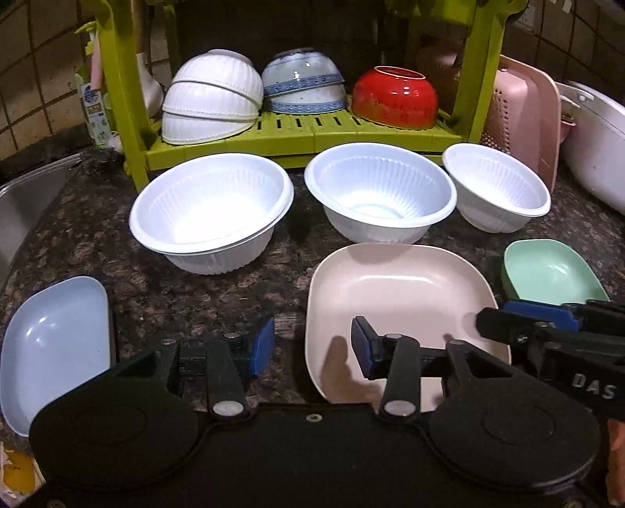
Need the farther of the beige square plate at pixel column 399, row 297 and the green dish rack at pixel column 313, row 133 from the camera.
The farther one is the green dish rack.
Is the pink colander at pixel column 524, row 117 or the green plate at pixel column 551, row 274 the nearer one?
Should be the green plate.
Along the viewing direction, how far away is the spot at pixel column 539, row 242? Roughly is fine.
Around 224 mm.
Tell me if the spot at pixel column 203, row 193 is nearer to the camera than 100 mm. True or false?
False
In this picture, how far from the camera is the spot at pixel column 384, row 346? Roughly is fine.
Close to 105 mm.
